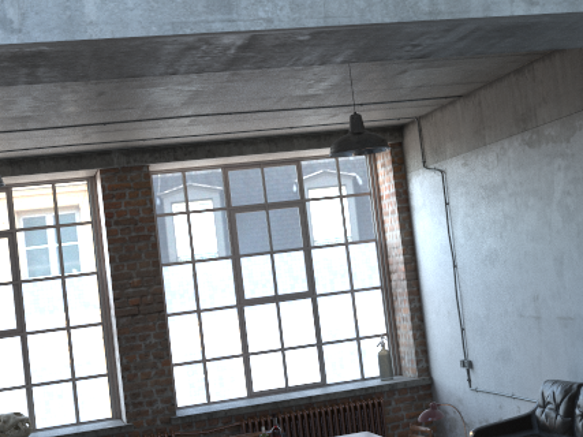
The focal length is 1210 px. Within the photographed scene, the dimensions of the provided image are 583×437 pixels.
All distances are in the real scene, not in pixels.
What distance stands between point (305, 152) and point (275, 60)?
25.9 feet

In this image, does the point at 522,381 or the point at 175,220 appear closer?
the point at 522,381

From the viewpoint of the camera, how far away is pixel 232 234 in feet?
49.4

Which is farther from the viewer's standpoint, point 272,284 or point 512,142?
point 272,284

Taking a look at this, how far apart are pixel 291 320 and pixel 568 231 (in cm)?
544

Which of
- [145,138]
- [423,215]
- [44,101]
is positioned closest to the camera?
[44,101]

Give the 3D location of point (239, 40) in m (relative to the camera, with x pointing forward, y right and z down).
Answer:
(6.11, -0.26, -0.89)

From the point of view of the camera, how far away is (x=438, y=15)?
6.11 metres

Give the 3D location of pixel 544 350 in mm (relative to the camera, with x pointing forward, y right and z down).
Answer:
(11195, 2361, 1237)

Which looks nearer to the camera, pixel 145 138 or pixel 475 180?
pixel 475 180

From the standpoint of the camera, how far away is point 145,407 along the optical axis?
13927mm

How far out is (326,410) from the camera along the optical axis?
14.2 m

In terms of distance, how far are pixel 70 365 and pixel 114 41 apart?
32.4 ft

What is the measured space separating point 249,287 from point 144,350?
1.70 m

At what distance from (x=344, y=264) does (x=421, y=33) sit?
29.6ft

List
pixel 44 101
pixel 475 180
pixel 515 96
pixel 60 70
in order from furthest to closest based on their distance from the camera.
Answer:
pixel 475 180
pixel 515 96
pixel 44 101
pixel 60 70

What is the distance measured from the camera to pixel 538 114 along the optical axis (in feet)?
35.2

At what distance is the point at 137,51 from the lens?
20.1 feet

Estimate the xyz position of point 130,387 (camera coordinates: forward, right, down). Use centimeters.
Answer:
(1391, -178, 188)

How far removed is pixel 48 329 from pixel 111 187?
1875 millimetres

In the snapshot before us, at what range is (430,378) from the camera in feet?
47.7

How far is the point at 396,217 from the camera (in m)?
14.8

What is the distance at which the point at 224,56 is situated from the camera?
21.4 ft
